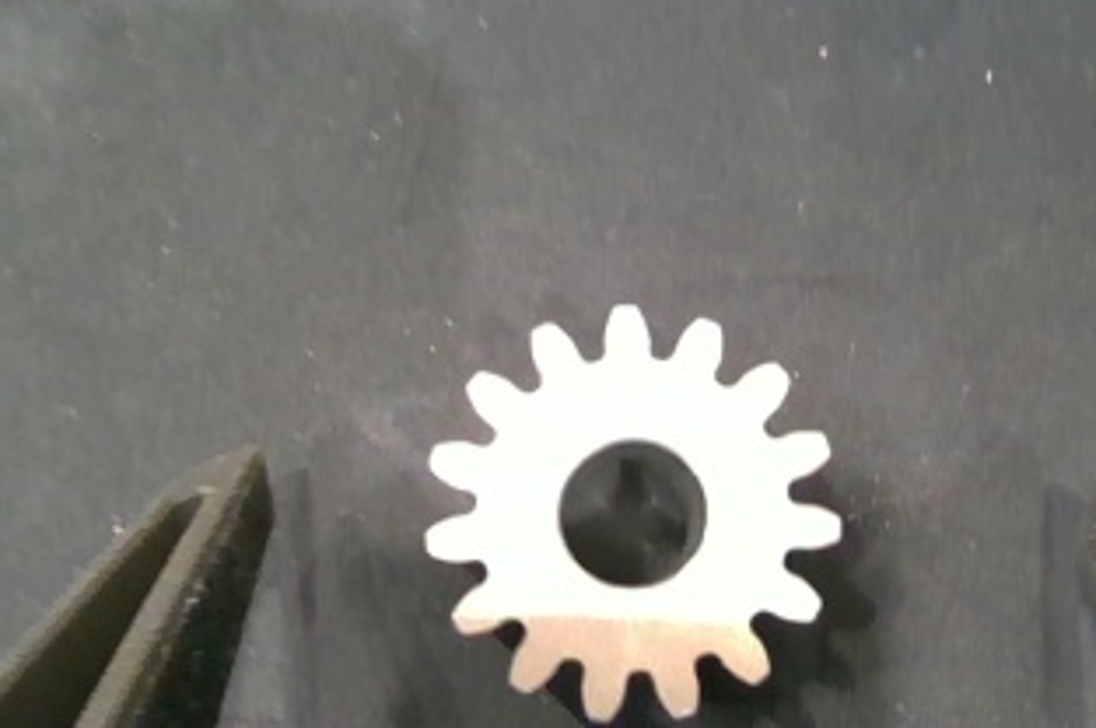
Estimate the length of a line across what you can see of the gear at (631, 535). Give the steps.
Physical size ~ 3.7 cm
Edges: (621, 306), (638, 669)
Apparent size = sqrt((638 - 621)**2 + (669 - 306)**2) = 363 px
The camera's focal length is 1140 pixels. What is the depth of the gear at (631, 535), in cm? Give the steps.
Distance = focal length * physical size / apparent size = 1140 * 3.7 / 363 = 11.6 cm
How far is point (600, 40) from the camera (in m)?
0.141
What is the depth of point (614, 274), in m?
0.140
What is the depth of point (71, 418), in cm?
13.8
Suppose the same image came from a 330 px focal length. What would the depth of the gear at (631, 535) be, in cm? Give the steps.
Distance = focal length * physical size / apparent size = 330 * 3.7 / 363 = 3.4 cm
